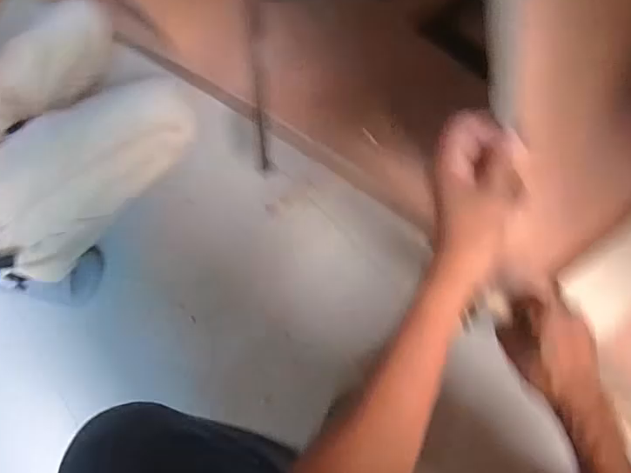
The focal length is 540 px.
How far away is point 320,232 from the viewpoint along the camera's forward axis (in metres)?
0.85

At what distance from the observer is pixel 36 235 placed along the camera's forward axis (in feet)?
2.48

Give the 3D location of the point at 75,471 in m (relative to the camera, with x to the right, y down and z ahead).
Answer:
(-0.183, 0.171, 0.346)

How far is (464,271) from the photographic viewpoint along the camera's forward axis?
40.6cm

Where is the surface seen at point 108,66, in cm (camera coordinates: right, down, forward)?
(-41.4, -36.2, 100.2)

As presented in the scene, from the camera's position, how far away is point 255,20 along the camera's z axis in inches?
35.41

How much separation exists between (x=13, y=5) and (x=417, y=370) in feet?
3.10

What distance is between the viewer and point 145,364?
2.871 ft

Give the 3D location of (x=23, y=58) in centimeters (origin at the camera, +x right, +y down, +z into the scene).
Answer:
(-49.6, -33.3, 80.1)

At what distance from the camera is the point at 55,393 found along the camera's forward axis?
0.96m

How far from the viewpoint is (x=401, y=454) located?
1.241ft

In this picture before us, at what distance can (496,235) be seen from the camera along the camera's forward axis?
41.5 cm

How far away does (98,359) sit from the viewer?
0.92m
